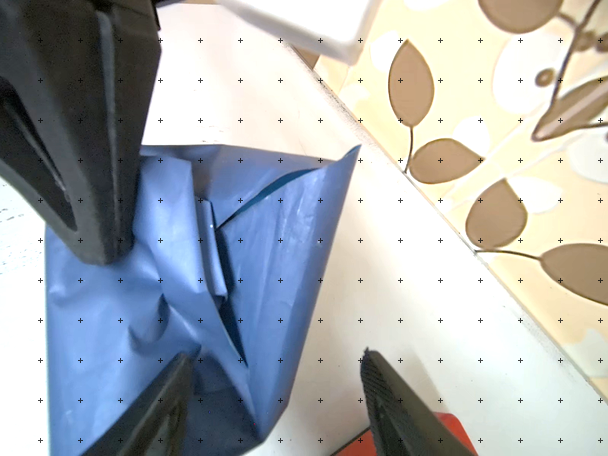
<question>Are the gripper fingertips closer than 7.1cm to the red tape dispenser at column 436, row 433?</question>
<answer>Yep</answer>
